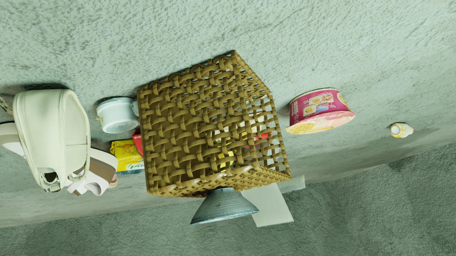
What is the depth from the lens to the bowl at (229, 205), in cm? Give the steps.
Edge pixels: (190, 222), (259, 210)
Actual size parallel to the image plane ≈ 13.7 cm
Apparent size = √((259 - 190)² + (222 - 210)²) = 70 px
Focal length ≈ 330 px
Depth = focal length · actual size / apparent size = 330 · 13.7 / 70 = 64.6 cm
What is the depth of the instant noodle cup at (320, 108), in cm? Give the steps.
Edge pixels: (285, 129), (353, 112)
Actual size parallel to the image plane ≈ 19.1 cm
Apparent size = √((353 - 285)² + (129 - 112)²) = 70 px
Depth = focal length · actual size / apparent size = 330 · 19.1 / 70 = 90.0 cm
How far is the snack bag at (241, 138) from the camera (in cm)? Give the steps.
Edge pixels: (226, 137), (254, 133)
Actual size parallel to the image plane ≈ 8.8 cm
Apparent size = √((254 - 226)² + (137 - 133)²) = 28 px
Depth = focal length · actual size / apparent size = 330 · 8.8 / 28 = 103.7 cm
